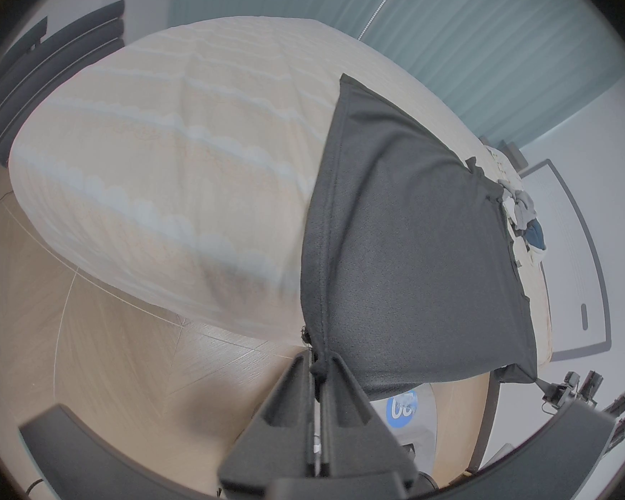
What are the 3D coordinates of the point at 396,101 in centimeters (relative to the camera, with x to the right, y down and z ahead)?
(18.0, -32.5, 32.0)

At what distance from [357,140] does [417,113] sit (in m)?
0.350

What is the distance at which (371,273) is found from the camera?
140mm

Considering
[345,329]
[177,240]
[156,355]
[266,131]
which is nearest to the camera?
[177,240]

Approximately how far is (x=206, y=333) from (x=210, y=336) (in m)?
0.012

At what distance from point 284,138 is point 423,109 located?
1.779 feet

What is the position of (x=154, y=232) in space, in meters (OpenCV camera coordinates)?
(-0.098, -0.012, 0.094)

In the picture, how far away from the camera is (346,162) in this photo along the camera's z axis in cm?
16.0

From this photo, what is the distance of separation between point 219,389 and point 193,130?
0.523 meters

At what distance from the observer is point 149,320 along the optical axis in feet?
1.163

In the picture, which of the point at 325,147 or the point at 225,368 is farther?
the point at 225,368

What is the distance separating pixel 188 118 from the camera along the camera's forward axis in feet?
0.393

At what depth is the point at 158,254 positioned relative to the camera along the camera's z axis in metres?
0.098

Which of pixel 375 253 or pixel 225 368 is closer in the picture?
pixel 375 253

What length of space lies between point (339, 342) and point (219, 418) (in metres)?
0.488

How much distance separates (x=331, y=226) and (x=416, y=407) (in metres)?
0.430

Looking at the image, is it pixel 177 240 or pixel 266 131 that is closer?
pixel 177 240

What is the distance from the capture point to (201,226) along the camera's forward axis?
0.103 meters

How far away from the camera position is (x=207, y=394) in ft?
1.130

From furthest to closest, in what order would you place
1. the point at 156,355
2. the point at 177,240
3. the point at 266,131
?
1. the point at 156,355
2. the point at 266,131
3. the point at 177,240

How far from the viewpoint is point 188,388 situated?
331 mm

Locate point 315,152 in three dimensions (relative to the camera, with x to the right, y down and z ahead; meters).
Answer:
(0.002, -0.090, 0.160)

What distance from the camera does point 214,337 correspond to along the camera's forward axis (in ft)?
1.325
